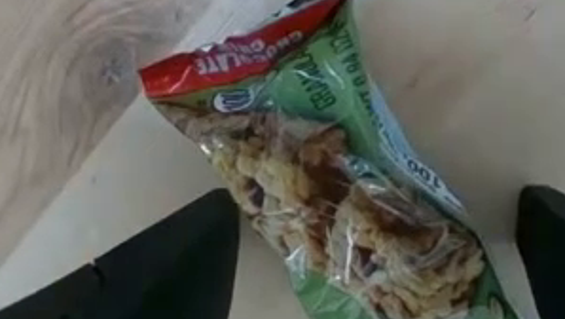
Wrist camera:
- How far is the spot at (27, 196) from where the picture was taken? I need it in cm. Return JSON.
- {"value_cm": 11.8}
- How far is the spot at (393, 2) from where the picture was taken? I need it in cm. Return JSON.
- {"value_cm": 10.3}
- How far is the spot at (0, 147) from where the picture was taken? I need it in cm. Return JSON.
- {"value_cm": 11.7}
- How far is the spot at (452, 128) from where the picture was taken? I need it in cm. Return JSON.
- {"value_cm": 10.6}
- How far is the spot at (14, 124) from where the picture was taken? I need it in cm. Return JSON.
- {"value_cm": 11.6}
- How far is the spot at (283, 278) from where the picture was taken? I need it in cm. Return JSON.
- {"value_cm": 11.6}
